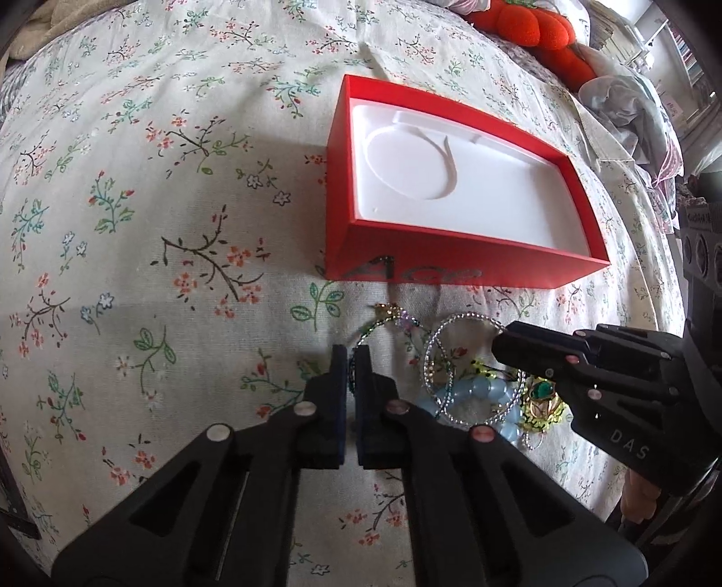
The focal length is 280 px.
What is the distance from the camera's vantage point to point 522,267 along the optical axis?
125mm

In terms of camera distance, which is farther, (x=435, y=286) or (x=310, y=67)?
(x=310, y=67)

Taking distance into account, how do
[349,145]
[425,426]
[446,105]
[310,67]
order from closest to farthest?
[425,426] < [349,145] < [446,105] < [310,67]

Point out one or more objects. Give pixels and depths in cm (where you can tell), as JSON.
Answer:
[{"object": "clear beaded bracelet", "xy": [456, 323]}, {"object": "green beaded bracelet", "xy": [377, 323]}, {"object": "pale blue bead bracelet", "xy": [478, 390]}, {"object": "open red box", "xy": [456, 264], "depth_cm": 12.0}, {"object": "orange plush toy", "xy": [533, 32]}, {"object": "flowered bedspread", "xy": [135, 225], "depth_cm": 11.1}]

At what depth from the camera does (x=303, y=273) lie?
134mm

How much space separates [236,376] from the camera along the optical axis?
112 millimetres

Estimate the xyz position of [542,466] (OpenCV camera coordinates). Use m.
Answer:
(0.133, 0.125, 0.124)

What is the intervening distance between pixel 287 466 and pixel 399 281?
106mm

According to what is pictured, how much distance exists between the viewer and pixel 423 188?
126mm

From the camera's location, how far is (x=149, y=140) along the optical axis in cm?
12.7

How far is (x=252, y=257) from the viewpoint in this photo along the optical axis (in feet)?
0.42

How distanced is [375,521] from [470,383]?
0.09 m

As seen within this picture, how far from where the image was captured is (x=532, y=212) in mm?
142

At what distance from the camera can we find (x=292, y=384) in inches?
4.63

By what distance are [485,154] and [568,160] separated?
8.5cm

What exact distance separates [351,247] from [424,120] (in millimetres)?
95

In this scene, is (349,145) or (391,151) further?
(391,151)

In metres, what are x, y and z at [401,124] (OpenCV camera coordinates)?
(0.029, -0.087, 0.132)
